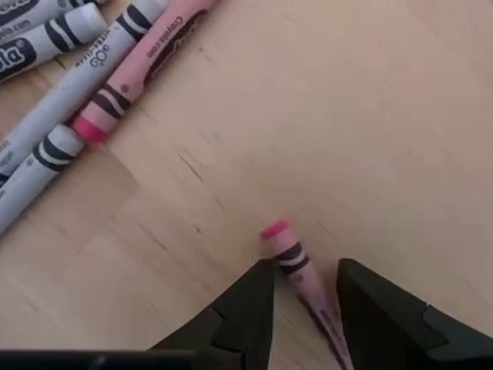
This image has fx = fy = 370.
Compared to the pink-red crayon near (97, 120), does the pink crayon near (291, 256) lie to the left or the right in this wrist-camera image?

Right

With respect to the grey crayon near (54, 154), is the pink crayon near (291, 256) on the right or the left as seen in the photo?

Right

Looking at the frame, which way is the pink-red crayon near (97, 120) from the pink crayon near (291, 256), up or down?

Up

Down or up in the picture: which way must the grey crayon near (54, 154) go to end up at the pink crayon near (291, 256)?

Down

